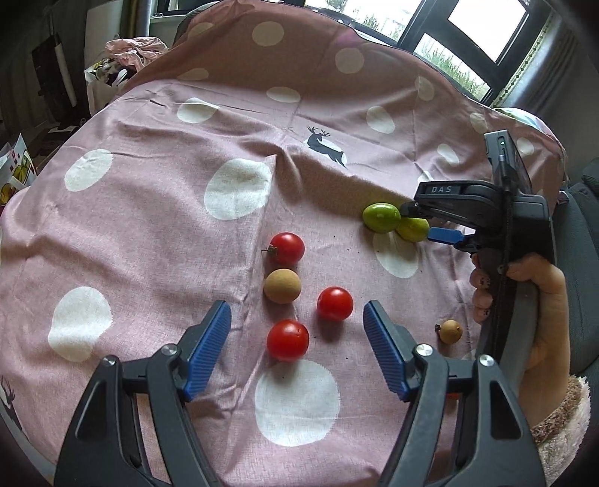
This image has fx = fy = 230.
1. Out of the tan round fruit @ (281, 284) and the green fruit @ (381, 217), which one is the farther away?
The green fruit.
